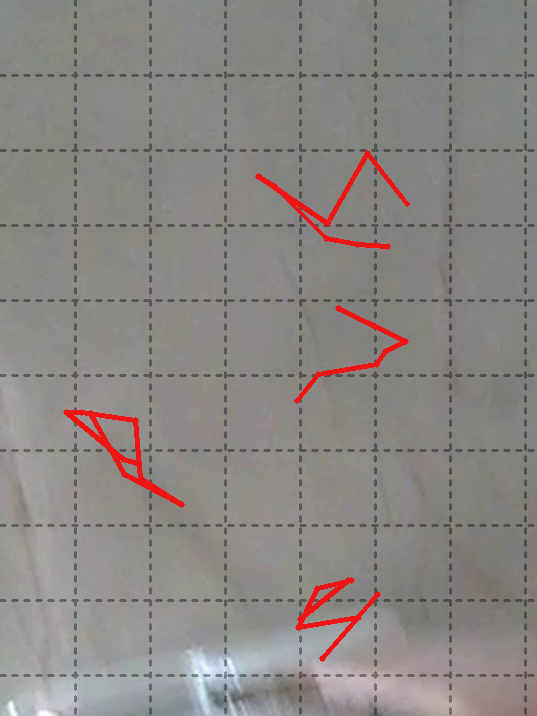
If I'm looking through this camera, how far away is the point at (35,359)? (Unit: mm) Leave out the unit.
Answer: 159
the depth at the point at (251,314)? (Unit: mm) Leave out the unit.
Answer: 151
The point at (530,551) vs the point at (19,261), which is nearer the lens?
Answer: point at (530,551)
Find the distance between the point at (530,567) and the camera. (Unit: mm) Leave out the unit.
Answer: 138
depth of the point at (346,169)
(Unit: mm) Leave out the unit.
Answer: 149
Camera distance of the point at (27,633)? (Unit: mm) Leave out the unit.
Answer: 155
